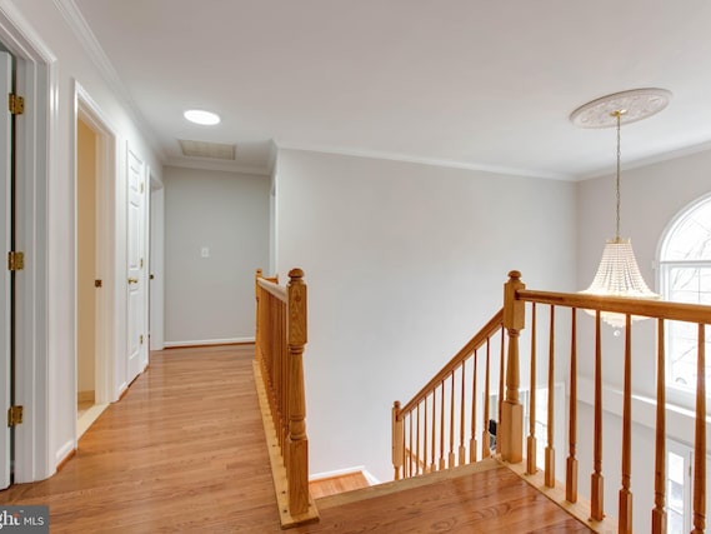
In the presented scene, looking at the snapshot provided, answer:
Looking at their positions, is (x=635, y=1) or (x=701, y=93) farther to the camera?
(x=701, y=93)

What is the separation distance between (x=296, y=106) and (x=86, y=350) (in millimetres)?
2494

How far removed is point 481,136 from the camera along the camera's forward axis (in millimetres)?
3234

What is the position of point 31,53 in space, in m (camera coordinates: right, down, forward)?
(-1.39, -0.92, 1.48)

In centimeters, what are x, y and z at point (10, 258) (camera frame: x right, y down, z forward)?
(-150, -4, 149)

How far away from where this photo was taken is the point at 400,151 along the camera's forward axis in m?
3.69

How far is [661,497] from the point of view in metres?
1.08

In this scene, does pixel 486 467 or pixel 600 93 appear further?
pixel 600 93

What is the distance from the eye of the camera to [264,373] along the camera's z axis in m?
2.56

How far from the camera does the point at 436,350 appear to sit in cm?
401

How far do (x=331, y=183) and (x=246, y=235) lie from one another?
5.03 ft

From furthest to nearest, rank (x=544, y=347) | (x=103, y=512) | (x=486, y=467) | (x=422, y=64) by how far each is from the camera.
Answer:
(x=544, y=347)
(x=422, y=64)
(x=486, y=467)
(x=103, y=512)

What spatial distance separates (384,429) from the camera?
3707 mm

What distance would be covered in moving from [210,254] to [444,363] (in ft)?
10.5

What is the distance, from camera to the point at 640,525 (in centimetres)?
381

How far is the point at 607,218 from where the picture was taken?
4.27m

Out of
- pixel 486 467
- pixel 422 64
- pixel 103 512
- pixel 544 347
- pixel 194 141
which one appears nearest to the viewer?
pixel 103 512

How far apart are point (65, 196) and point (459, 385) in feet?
13.3

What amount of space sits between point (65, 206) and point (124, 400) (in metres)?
1.55

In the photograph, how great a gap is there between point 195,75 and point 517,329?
8.18 feet

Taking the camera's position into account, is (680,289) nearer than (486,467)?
No

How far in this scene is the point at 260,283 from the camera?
2.56 metres

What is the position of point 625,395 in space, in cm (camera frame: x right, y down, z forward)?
(96, 46, 117)
